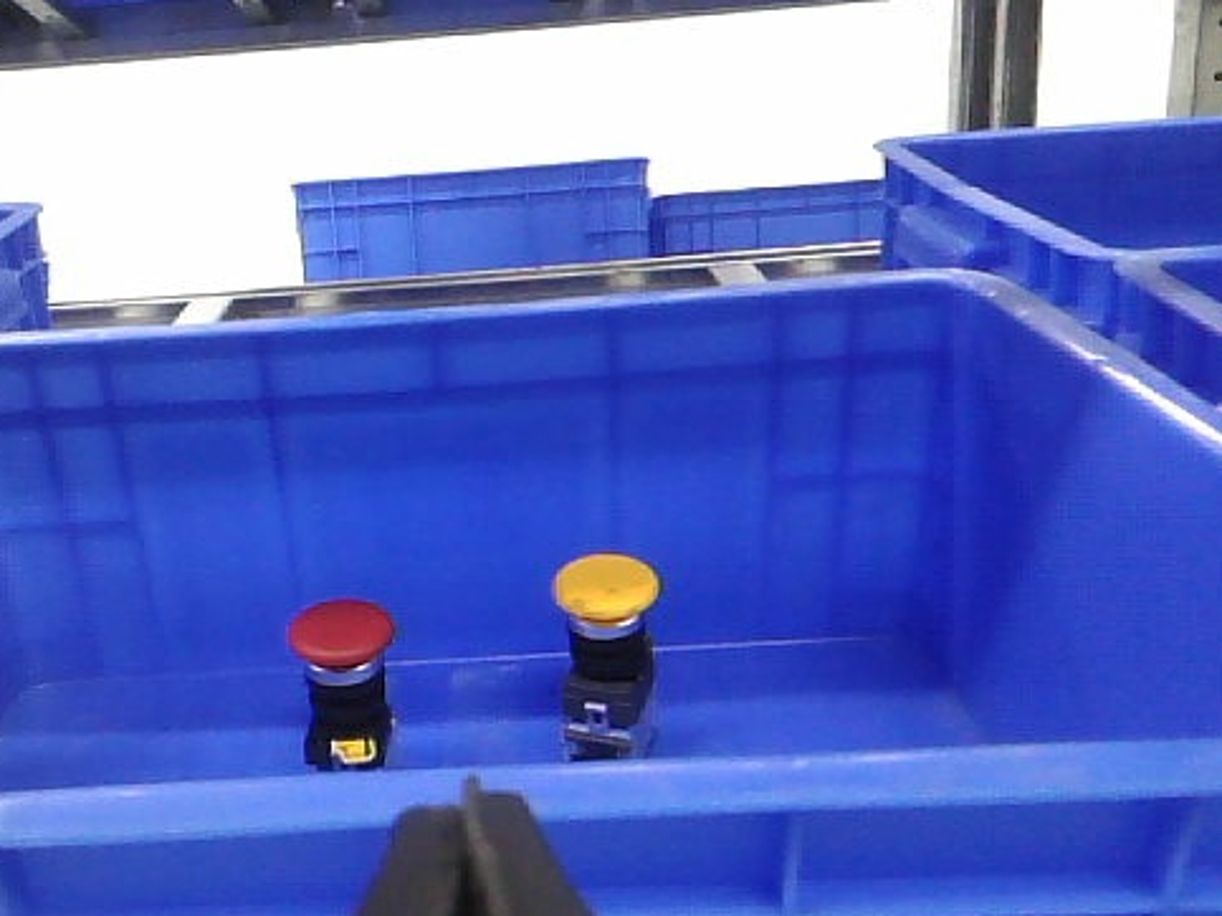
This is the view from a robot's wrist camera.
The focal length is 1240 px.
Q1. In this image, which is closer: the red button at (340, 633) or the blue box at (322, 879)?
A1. The blue box.

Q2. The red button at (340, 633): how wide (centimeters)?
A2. 3.8 centimeters.

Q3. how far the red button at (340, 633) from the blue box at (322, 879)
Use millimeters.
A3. 223 millimeters.

